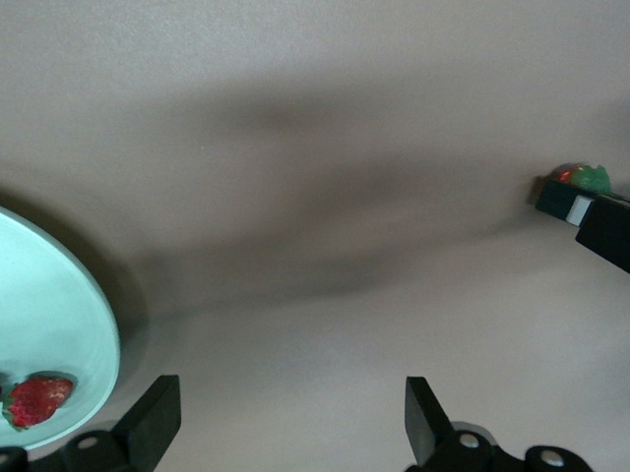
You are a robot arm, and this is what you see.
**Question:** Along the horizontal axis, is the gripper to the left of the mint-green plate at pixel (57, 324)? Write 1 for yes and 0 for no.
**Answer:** 0

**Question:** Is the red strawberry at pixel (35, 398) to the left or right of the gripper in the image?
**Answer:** Left

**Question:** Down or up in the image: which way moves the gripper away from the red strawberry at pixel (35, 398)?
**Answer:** Up

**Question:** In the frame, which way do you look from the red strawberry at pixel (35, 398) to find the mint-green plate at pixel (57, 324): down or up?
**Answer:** Up

